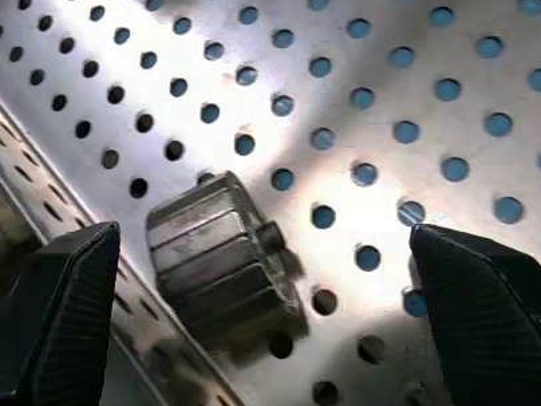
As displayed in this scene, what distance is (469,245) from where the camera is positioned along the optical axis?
0.09 metres

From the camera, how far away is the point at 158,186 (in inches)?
5.43

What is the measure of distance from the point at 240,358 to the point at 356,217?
4.1 cm

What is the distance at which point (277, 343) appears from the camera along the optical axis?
0.385ft

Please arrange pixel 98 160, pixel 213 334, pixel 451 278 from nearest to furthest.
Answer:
pixel 451 278 → pixel 213 334 → pixel 98 160

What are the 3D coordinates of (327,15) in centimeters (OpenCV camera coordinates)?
(1.5, -4.9, 13.9)

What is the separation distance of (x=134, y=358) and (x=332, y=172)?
0.06 m

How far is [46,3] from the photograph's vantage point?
6.64 inches

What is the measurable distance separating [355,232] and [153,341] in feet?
0.17

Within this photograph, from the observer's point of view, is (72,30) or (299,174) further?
(72,30)

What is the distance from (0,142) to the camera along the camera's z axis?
0.478ft

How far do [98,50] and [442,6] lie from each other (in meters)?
0.10

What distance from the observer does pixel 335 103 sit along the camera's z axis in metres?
0.13

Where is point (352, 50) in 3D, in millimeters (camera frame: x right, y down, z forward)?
(20, -38, 135)

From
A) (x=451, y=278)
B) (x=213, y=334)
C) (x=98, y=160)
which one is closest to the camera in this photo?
(x=451, y=278)

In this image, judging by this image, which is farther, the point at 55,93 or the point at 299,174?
the point at 55,93

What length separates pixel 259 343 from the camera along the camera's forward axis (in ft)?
0.39

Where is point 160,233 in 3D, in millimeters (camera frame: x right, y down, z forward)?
(-24, 7, 114)

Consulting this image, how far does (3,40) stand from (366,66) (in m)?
0.12

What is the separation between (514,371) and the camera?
74mm

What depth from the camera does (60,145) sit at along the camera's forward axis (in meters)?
0.15

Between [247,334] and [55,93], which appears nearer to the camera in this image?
[247,334]

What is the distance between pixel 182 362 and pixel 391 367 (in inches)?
1.70
